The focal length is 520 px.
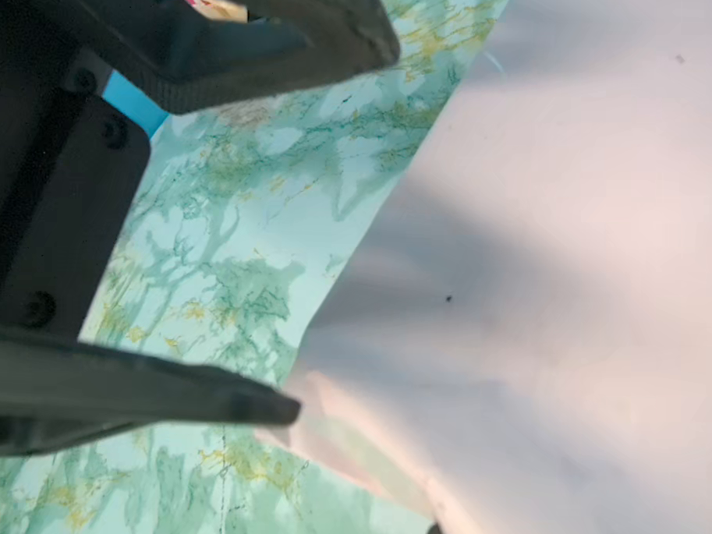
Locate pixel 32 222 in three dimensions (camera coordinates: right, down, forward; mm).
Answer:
(-62, -8, 112)

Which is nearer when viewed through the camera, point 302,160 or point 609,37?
point 609,37

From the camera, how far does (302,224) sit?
0.317 meters

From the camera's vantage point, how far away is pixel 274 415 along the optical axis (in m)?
0.082

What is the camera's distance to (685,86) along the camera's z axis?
0.275 feet

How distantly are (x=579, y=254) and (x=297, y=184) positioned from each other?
27.7 cm

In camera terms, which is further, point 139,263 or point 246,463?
point 139,263

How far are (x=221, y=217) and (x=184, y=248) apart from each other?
40mm

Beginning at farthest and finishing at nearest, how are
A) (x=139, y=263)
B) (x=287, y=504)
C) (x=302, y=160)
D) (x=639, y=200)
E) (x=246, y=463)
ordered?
(x=139, y=263) > (x=302, y=160) > (x=246, y=463) > (x=287, y=504) > (x=639, y=200)

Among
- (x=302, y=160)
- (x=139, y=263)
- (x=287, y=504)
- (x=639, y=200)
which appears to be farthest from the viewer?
(x=139, y=263)

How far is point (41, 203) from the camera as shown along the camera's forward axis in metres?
0.113

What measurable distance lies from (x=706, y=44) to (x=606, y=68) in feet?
0.057

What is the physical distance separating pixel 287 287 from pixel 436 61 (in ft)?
0.498

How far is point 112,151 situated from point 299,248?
0.184 m

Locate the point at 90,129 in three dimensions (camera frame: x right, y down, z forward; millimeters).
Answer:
(-55, -27, 120)

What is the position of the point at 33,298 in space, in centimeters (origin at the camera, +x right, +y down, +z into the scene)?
(-6.2, 0.6, 11.4)

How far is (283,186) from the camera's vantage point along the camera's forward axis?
357 mm

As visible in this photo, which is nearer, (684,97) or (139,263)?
(684,97)

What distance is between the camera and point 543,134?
0.099 m

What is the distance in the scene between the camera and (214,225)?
1.298 ft

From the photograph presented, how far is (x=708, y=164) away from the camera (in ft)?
0.250

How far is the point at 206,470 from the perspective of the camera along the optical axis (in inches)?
10.61

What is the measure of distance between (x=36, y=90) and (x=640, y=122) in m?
0.117
